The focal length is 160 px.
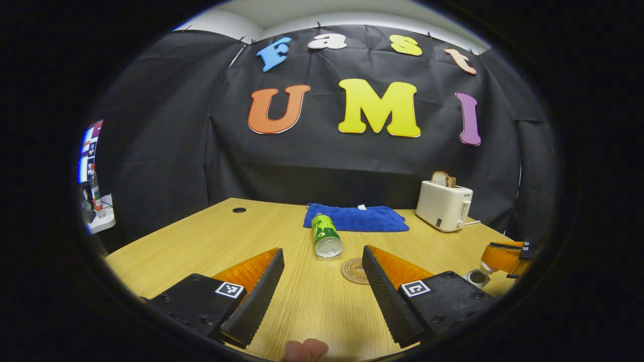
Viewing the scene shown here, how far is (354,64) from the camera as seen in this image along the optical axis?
1.621 feet

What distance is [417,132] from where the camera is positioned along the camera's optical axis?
51.0 centimetres

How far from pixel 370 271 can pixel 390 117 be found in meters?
0.590

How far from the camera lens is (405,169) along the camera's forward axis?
541 mm

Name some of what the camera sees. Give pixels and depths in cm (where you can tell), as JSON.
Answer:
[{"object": "coaster", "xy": [354, 271], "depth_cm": 23.3}, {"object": "blue towel", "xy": [357, 219], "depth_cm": 45.8}, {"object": "table", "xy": [200, 241], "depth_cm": 28.0}, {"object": "teapot", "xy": [475, 276]}]

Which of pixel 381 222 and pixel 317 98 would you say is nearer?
pixel 381 222

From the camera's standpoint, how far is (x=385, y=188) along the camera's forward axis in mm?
573

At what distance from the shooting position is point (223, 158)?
65.0 cm

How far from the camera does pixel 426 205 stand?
0.465 m

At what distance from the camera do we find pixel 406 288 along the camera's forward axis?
0.063 meters

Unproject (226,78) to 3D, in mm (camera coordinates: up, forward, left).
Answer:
(671, 578, 526)

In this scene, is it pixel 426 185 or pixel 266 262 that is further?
pixel 426 185

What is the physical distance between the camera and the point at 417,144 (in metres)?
0.518

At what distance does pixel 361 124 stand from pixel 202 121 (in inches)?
29.42

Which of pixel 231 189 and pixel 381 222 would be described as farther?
pixel 231 189

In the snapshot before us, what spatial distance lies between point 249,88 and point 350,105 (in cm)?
50.0

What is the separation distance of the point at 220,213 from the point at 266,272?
490mm

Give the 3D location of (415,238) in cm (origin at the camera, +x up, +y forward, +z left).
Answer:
(-16.6, 35.9, -25.5)
